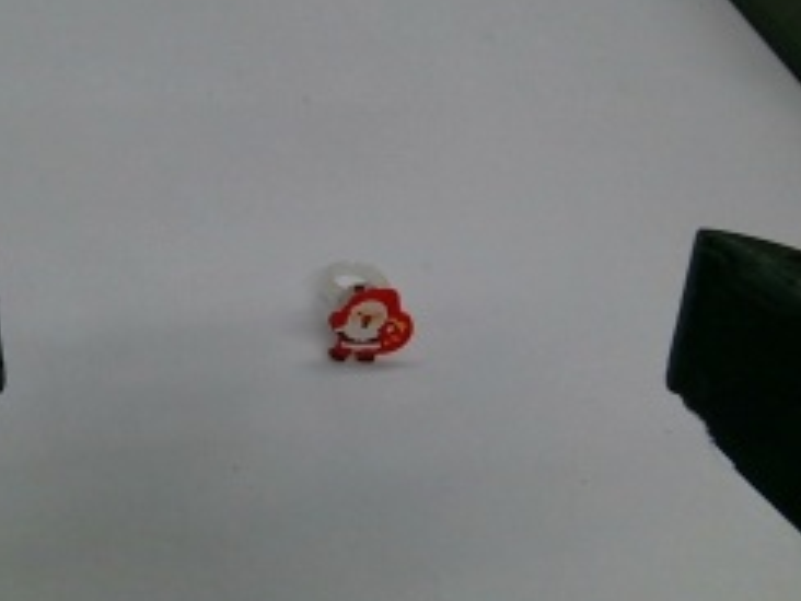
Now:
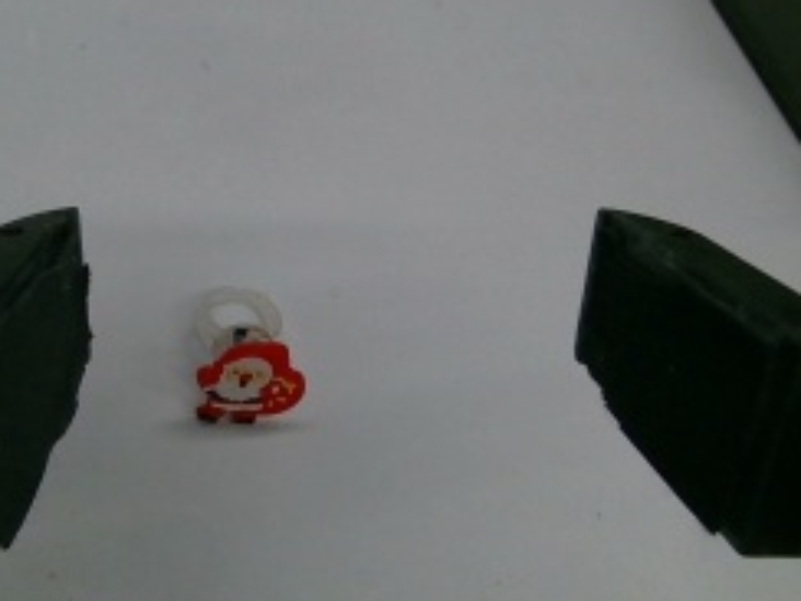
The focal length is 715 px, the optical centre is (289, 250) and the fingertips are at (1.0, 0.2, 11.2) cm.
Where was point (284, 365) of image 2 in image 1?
[396, 308]
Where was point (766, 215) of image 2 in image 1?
out of view
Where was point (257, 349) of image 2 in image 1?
[375, 294]
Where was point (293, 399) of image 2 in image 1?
[404, 337]
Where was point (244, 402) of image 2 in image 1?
[366, 342]
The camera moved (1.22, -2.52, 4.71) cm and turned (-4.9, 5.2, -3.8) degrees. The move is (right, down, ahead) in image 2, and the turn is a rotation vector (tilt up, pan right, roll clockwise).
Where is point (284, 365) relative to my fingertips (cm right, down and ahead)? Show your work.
Match in image 1: (396, 308)
Lens distortion: small
With the camera's turn undone = (396, 308) rotated by (4.9, -5.2, 3.8) degrees = (328, 251)
Disparity in y = 251 - 365 = -114 px
Pixels from centre = 251 - 250 = 1 px
Depth = (focal length × move down - pixels from centre × move ahead) / disparity = (715 × (-2.52) - 1 × 4.71) / (-114) = (-1801.8 - 4.71) / (-114) = -1806.51 / (-114) = 15.8 cm
Right of the camera = (x - centre x) × depth / focal length = (284 - 289) × 15.8 / 715 = -0.1 cm
Down from the camera = (y - centre y) × depth / focal length = (365 - 250) × 15.8 / 715 = 2.5 cm
From the fingertips = (right, down, depth) - fingertips = (-0.1, 2.5, 15.8) - (1.0, 0.2, 11.2) = (-1.1, 2.3, 4.6) cm
If I closed now, would that point be between the fingertips? no
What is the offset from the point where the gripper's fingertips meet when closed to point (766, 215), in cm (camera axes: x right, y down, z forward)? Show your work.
Match in image 1: out of view, so can't triangulate
Depth ≈ 27.2 cm
Right of the camera ≈ 18.3 cm
Down from the camera ≈ -1.4 cm
From the fingertips = (right, down, depth) - fingertips = (18.3, -1.4, 27.2) - (1.0, 0.2, 11.2) = (17.3, -1.6, 16.0) cm
If I closed now, would that point be between the fingertips? no
